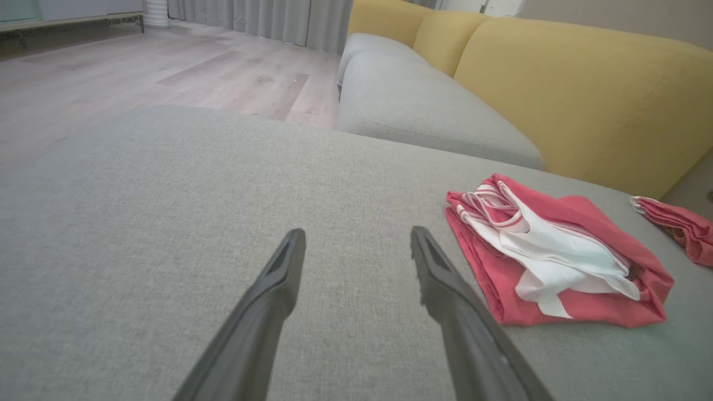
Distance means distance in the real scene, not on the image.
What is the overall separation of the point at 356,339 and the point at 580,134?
0.841 metres

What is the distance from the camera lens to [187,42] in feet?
7.518

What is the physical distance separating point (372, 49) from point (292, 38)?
2.169 m

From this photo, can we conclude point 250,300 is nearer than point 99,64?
Yes

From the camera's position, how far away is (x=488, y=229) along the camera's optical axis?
0.257m

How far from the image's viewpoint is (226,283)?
19.3 centimetres

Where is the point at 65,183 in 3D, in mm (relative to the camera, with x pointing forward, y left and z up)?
(239, 270, 27)

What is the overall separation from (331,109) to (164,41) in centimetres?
169.8

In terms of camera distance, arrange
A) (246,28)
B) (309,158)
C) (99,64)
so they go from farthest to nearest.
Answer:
(246,28) → (99,64) → (309,158)

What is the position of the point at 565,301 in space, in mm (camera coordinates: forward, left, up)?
(225, -177, -76)

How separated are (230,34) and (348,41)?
1.743 metres

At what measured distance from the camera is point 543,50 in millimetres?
888

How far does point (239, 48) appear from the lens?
8.216 feet

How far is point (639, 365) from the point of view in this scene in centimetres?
21.4

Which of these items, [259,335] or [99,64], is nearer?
[259,335]

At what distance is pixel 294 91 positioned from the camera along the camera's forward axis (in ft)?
5.951

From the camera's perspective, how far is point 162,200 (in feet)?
0.790

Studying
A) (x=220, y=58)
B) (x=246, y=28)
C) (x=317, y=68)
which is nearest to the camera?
(x=220, y=58)

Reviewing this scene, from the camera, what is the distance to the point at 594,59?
695 mm

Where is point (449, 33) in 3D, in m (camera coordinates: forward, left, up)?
(1.670, -0.583, 1.118)

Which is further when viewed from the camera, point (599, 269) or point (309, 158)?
point (309, 158)

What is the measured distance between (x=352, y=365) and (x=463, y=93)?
3.699 feet

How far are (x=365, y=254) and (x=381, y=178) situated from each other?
0.434ft
